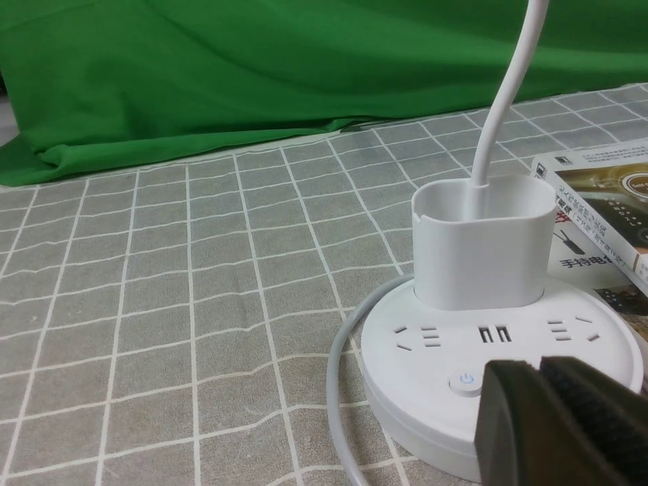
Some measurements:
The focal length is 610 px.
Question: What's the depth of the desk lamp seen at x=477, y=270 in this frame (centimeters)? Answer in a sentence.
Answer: That's 31.2 cm.

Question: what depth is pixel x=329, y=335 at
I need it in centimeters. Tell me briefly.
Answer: 36.2 cm, roughly.

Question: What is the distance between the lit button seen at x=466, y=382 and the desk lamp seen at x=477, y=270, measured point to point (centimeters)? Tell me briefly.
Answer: Close to 6.1 cm.

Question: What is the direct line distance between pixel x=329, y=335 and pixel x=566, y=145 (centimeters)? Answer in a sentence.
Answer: It's about 31.3 cm.

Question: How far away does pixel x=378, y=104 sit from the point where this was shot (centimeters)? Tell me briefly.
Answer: Close to 63.5 cm.

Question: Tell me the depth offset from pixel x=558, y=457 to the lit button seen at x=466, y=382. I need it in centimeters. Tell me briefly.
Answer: Roughly 19.2 cm farther from the camera.

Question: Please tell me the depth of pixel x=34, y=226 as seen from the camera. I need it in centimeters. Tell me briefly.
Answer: Around 51.8 cm.

